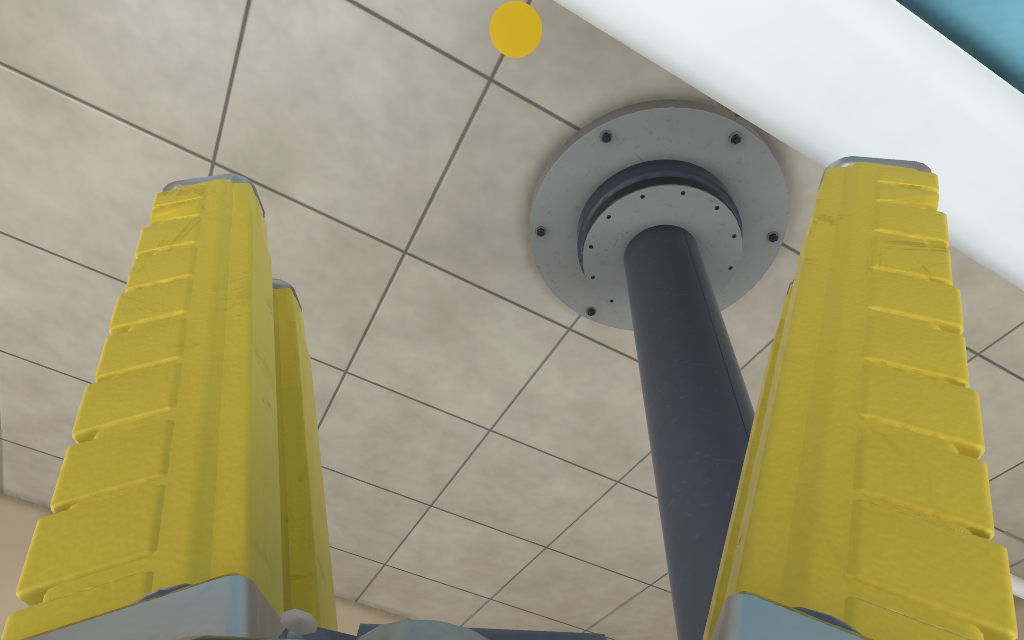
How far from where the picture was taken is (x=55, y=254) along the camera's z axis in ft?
4.876

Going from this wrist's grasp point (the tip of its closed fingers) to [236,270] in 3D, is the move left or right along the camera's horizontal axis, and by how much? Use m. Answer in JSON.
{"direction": "left", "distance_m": 0.054}

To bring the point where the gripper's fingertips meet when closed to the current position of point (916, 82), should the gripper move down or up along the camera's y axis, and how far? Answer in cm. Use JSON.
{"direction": "up", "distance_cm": 6.2}

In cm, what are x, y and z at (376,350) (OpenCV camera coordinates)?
(-36.3, 8.2, 161.2)

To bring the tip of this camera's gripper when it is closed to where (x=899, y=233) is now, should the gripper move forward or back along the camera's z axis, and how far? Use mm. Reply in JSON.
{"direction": "back", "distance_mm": 45}

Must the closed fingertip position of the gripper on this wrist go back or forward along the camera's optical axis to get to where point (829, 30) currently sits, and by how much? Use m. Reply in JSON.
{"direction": "forward", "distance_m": 0.050}

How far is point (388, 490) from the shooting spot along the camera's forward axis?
1.999 m

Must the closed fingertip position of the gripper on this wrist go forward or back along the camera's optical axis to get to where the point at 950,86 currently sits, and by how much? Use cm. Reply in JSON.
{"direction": "forward", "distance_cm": 5.9}

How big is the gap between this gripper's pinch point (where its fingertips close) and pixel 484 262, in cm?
127.7

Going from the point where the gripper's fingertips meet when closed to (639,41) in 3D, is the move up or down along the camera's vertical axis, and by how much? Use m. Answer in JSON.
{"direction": "up", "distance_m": 0.077}

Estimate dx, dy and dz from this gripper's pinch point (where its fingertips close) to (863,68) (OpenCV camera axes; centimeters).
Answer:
(11.4, -6.6, 5.6)

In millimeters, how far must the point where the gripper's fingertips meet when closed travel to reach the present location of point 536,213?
1150

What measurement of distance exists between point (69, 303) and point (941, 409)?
194.0 centimetres

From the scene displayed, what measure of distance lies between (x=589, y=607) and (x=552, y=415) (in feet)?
3.655

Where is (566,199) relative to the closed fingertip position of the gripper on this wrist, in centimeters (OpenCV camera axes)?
(10.9, -23.3, 110.5)

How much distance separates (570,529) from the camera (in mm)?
2067

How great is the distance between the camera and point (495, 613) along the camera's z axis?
2475mm

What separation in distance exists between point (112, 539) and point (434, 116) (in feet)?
4.021

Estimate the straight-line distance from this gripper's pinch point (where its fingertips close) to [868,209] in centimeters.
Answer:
7.0

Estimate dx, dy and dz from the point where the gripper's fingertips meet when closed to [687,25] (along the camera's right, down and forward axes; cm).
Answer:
(5.3, -7.9, 5.2)
